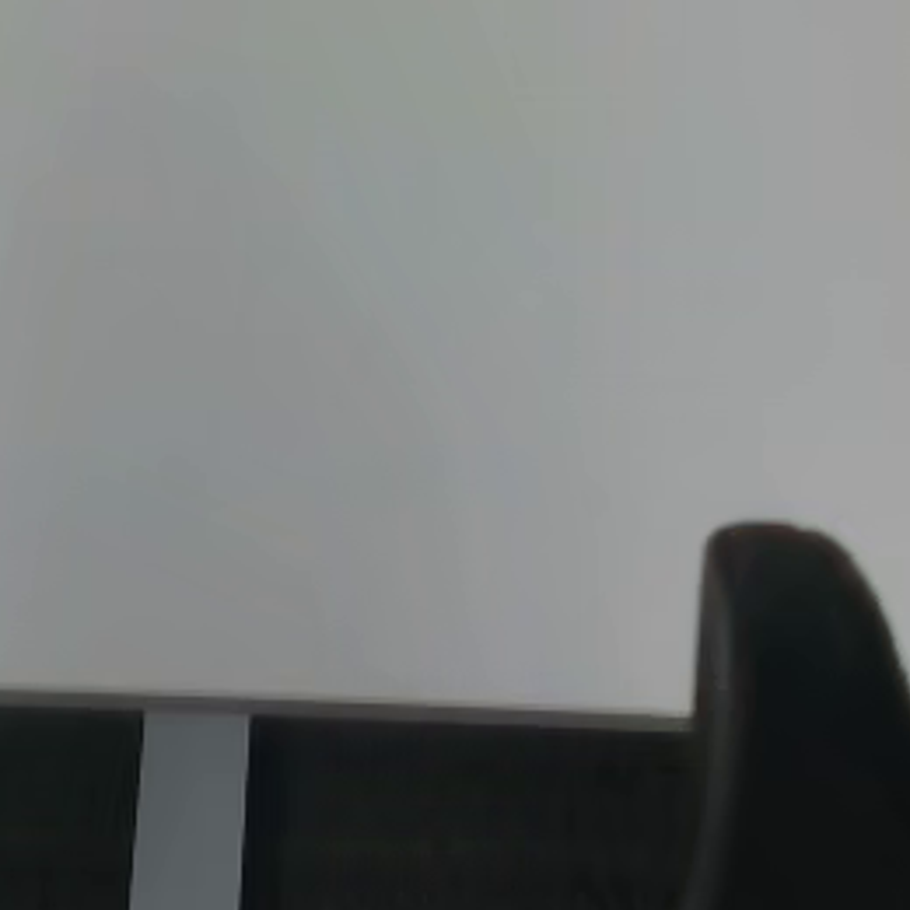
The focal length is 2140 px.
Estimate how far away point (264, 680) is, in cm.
47.2
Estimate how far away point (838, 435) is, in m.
0.491
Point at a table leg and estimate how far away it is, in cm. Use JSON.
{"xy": [187, 880], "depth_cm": 128.7}
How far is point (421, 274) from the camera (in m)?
0.511
